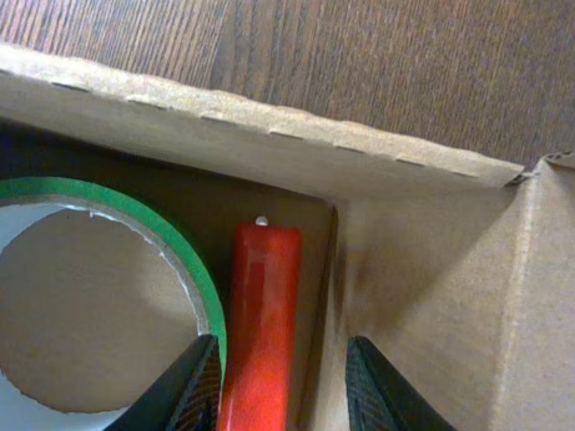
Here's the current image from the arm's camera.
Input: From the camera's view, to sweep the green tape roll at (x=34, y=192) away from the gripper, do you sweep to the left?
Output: yes
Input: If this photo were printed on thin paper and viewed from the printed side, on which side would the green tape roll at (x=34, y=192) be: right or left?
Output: left
